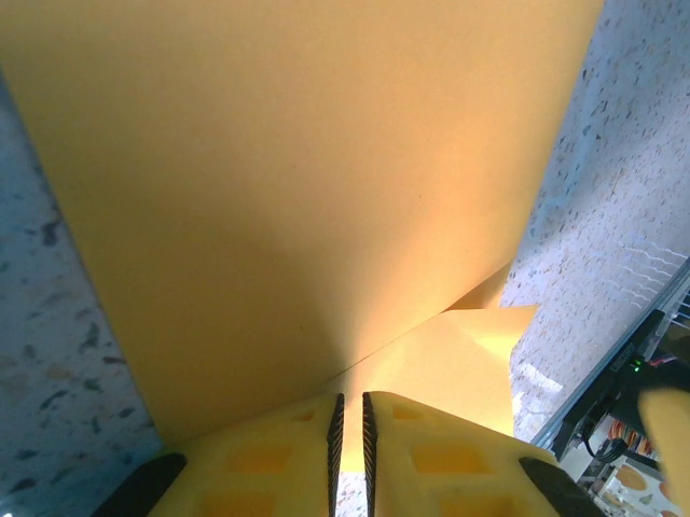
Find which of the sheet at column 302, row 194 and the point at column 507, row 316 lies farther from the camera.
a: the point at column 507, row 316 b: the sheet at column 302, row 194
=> a
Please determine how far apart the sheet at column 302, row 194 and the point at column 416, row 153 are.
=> 2.5 centimetres
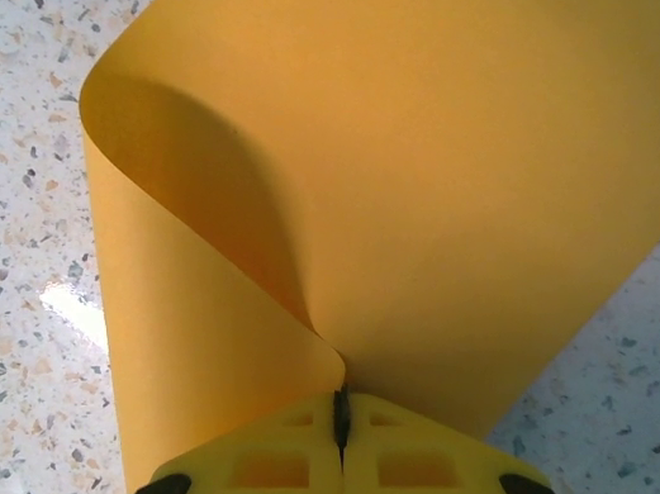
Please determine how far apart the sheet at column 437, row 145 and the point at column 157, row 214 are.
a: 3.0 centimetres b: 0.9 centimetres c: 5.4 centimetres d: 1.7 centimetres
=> c
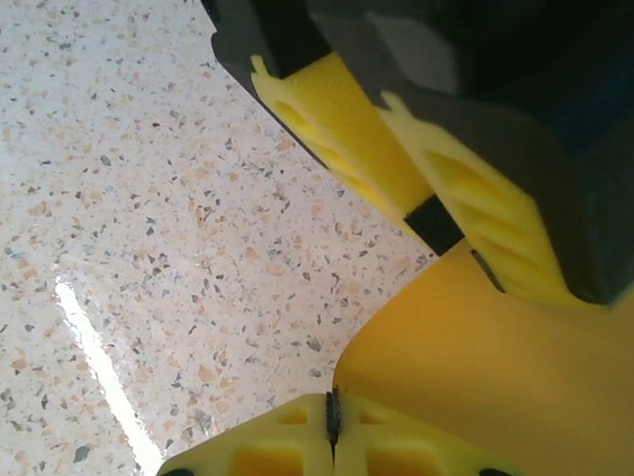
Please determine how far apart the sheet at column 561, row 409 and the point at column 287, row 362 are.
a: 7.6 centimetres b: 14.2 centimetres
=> a
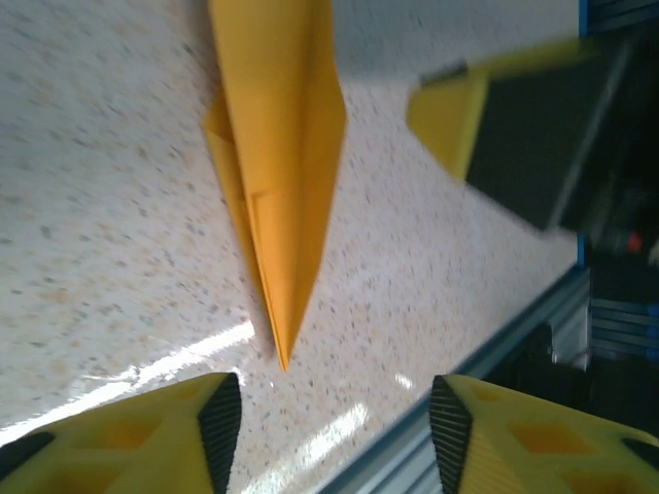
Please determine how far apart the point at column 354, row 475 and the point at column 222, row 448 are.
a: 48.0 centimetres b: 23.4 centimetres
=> b
